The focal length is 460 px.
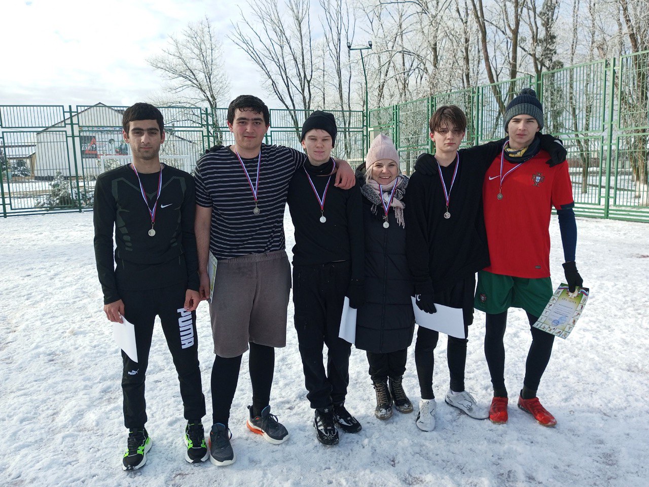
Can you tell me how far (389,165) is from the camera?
9.64 ft

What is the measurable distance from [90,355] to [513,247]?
3.66 m

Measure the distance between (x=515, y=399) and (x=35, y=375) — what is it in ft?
12.3

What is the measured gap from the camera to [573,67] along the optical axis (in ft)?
38.5

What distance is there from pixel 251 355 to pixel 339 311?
0.64m

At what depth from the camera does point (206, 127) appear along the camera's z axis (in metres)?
18.8

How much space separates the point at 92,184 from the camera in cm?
1975

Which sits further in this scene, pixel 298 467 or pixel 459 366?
pixel 459 366

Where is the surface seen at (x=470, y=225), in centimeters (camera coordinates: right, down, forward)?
(93, -11, 290)

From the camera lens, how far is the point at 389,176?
9.71 ft

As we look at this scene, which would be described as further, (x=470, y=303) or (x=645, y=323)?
(x=645, y=323)

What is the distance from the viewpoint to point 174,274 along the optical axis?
264cm

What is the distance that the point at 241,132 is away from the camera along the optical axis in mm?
2682

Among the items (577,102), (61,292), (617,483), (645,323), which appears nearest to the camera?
(617,483)

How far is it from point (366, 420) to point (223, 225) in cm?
159

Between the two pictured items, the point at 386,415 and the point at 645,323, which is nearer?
the point at 386,415

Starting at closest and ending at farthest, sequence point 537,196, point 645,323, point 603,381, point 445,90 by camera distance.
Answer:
point 537,196
point 603,381
point 645,323
point 445,90

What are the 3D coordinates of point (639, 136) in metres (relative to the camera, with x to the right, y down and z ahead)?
(7.71, -2.63, 11.20)

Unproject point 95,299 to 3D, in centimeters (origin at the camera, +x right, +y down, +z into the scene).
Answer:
(-295, 72, 589)

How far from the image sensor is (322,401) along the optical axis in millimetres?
2895

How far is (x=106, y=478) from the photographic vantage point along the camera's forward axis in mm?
2496

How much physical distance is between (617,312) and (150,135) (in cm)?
482

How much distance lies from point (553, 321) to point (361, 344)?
121cm
